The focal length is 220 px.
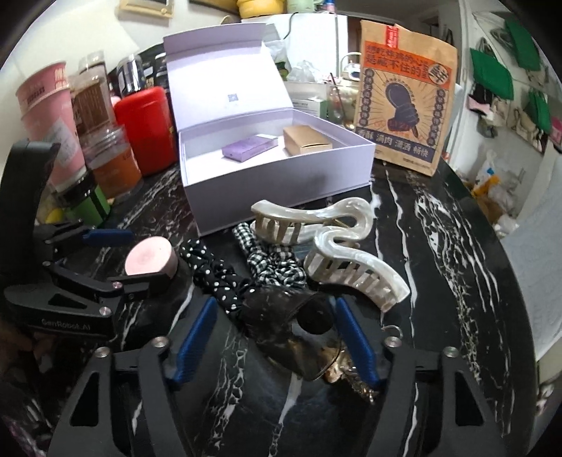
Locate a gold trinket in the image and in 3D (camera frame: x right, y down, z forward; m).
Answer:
[337, 373], at (0.036, 0.079, 0.108)

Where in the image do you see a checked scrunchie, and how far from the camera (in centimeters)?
(274,267), 15.3 centimeters

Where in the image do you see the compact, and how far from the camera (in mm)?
(151, 262), 161 mm

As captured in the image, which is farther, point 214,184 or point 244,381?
point 214,184

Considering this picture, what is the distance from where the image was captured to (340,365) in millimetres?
107

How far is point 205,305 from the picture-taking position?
96 mm

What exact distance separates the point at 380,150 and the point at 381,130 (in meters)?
0.034

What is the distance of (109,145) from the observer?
217 mm

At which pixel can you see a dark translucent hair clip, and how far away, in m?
(281, 316), 0.099 m

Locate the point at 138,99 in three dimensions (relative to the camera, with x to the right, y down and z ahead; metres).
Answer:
(-0.219, -0.222, 0.235)

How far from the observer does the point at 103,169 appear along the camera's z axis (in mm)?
228

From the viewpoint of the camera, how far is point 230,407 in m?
0.102

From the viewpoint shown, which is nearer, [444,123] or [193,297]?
[193,297]

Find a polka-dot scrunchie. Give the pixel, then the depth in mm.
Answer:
(211, 274), 148 mm

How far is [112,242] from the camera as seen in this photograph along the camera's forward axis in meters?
0.174

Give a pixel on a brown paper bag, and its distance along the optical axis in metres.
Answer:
(404,95), 0.225 metres

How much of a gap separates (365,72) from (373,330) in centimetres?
33.6

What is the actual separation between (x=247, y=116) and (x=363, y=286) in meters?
0.345

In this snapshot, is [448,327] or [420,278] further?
[420,278]

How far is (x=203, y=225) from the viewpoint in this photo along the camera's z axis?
203 mm

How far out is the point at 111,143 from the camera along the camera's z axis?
0.719ft

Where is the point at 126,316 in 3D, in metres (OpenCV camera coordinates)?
(-0.131, 0.066, 0.147)

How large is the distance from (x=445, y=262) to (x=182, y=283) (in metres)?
0.250
